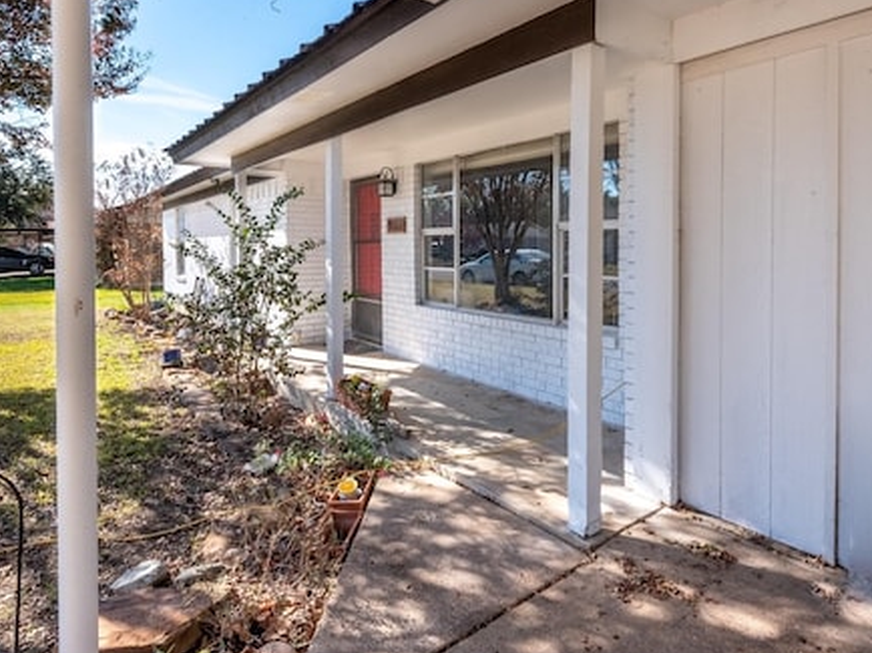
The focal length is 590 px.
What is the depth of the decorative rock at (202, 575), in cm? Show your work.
Edge pixels: (173, 580), (225, 566)
True size ~ 24.3 cm
Size in the image = sqrt((225 - 173)**2 + (580 - 566)**2) = 54 px
Distance = focal length * true size / size in the image = 590 * 24.3 / 54 = 265.5 cm
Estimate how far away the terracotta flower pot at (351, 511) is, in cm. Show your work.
Edge pixels: (366, 472), (337, 539)
True size ~ 39.1 cm
Size in the image = sqrt((366 - 337)**2 + (539 - 472)**2) = 73 px
Distance = focal length * true size / size in the image = 590 * 39.1 / 73 = 316.0 cm
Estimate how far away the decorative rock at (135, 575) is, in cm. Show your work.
Edge pixels: (108, 588), (169, 574)
True size ~ 27.7 cm
Size in the image = sqrt((169 - 108)**2 + (588 - 574)**2) = 63 px
Distance = focal length * true size / size in the image = 590 * 27.7 / 63 = 259.4 cm
